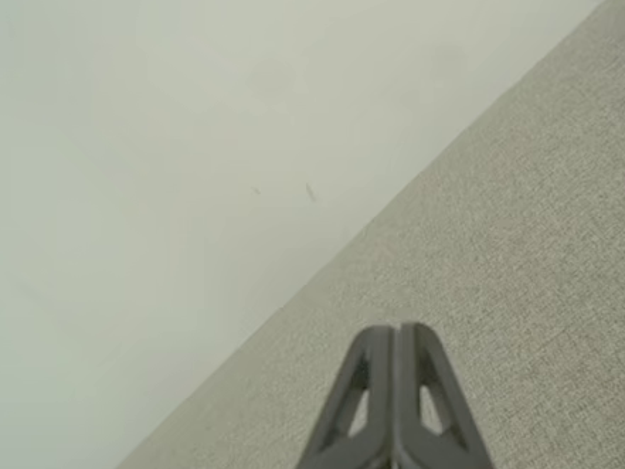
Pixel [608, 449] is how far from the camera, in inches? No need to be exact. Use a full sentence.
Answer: Pixel [608, 449] lies at roughly 8 inches from the camera.
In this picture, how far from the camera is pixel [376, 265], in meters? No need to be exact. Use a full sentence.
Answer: Pixel [376, 265] lies at roughly 0.46 meters from the camera.
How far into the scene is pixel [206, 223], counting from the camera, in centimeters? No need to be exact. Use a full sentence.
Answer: From the lens, pixel [206, 223] is about 68 centimeters away.
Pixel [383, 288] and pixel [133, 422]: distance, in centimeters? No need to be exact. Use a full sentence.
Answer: As the crow flies, pixel [383, 288] to pixel [133, 422] is 45 centimeters.
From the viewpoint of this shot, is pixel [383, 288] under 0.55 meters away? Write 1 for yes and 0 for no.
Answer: 1
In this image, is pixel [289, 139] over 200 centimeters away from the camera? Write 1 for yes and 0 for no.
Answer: 0
